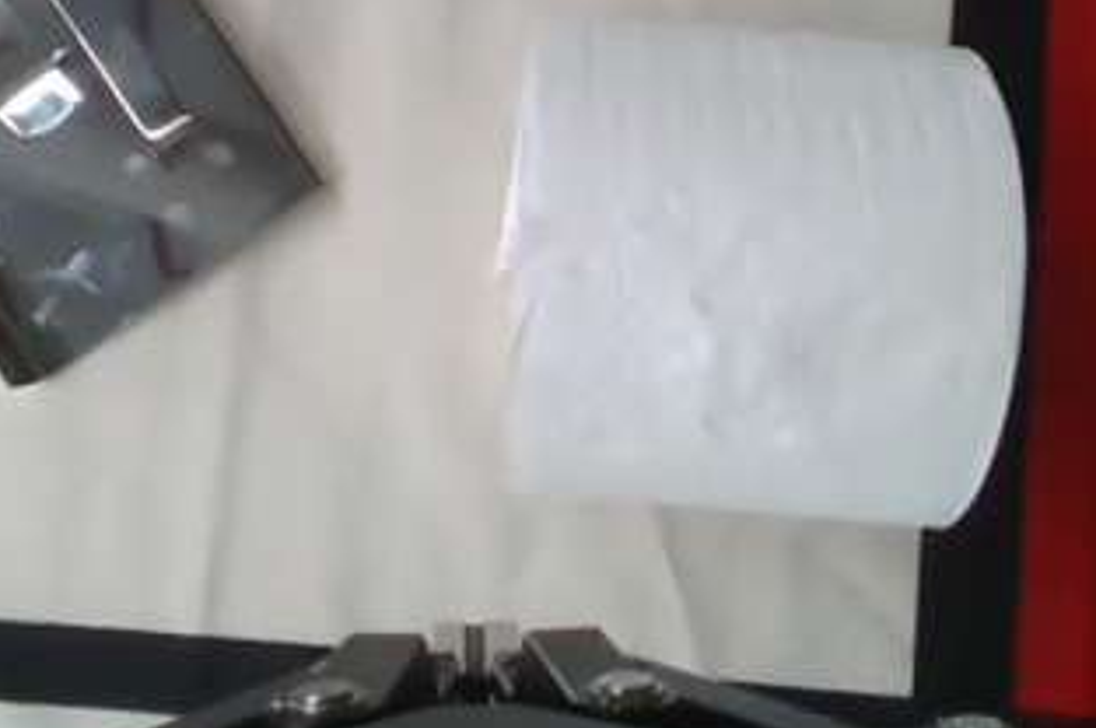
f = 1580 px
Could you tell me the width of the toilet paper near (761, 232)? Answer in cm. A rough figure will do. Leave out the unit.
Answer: 11
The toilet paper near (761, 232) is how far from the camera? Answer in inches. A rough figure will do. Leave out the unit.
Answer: 13
